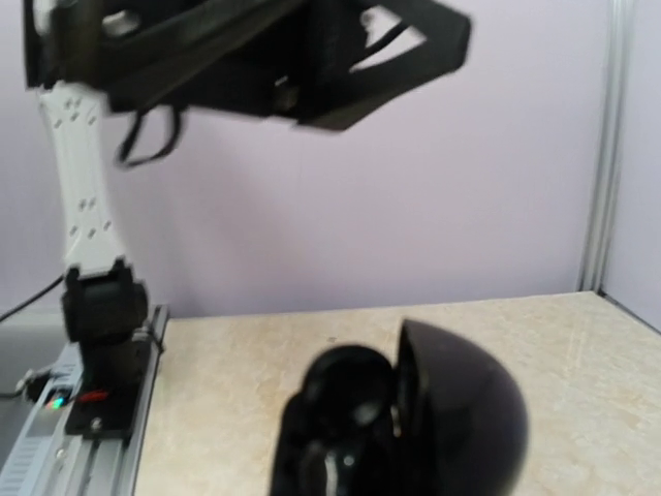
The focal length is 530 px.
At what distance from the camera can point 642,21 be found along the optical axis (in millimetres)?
726

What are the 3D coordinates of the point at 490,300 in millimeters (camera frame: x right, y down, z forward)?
(266, 84, 827)

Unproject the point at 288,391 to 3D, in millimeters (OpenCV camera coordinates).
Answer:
(-41, 160, 578)

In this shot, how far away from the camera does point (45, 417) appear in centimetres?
50.4

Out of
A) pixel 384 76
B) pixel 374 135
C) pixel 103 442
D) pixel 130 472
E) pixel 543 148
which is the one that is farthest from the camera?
pixel 543 148

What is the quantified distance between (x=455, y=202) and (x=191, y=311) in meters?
0.45

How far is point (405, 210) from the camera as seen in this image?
0.81 meters

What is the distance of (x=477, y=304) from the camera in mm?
807

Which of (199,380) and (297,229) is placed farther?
(297,229)

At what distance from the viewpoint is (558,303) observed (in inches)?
31.98

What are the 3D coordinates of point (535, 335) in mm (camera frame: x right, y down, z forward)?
(296, 123, 708)

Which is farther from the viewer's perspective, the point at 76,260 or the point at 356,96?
the point at 76,260

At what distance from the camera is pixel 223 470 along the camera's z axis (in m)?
0.45

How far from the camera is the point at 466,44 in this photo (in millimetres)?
132

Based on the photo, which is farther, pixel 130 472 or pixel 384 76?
pixel 130 472

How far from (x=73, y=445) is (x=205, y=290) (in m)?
0.35

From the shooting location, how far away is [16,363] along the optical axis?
60.4 centimetres

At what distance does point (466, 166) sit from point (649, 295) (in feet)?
1.21

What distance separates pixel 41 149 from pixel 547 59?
0.77m

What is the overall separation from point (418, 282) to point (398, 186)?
167 millimetres

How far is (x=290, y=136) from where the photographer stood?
2.424 feet

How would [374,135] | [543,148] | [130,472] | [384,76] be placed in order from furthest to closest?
1. [543,148]
2. [374,135]
3. [130,472]
4. [384,76]

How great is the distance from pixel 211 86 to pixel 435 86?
648 mm
